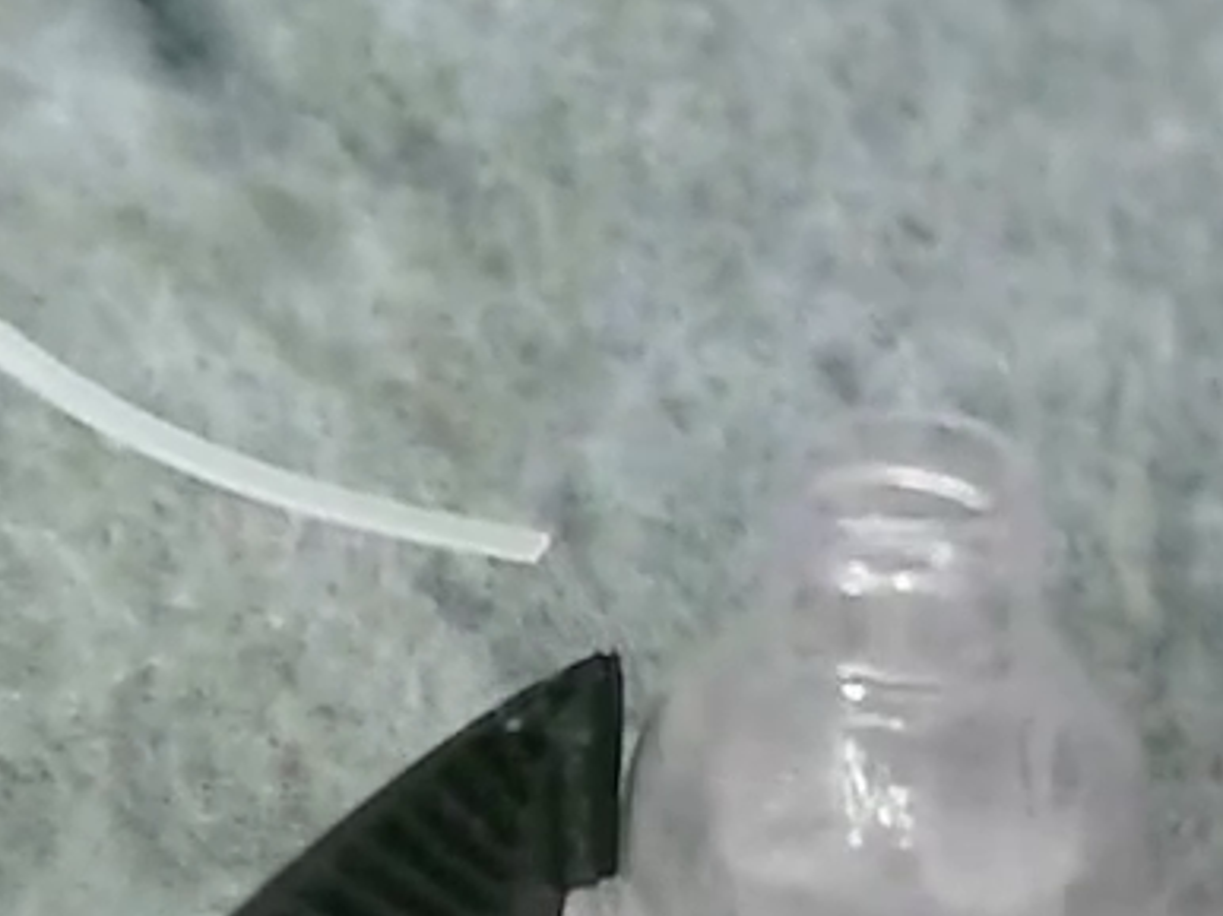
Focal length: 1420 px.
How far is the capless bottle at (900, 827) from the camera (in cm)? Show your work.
Real span ~ 4.6 cm
Endpoints: (628, 827), (1148, 827)
Span in the image = 1148 - 628 = 520 px
Distance = focal length * real span / span in the image = 1420 * 4.6 / 520 = 12.6 cm
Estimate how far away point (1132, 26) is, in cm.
10.1
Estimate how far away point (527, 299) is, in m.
0.121
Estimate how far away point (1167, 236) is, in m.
0.107
